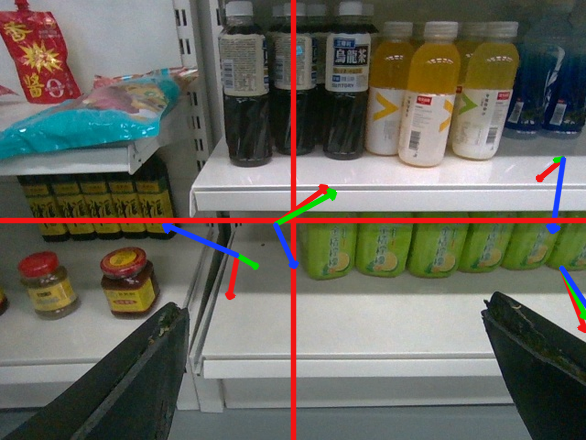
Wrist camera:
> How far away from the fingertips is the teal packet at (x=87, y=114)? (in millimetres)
443
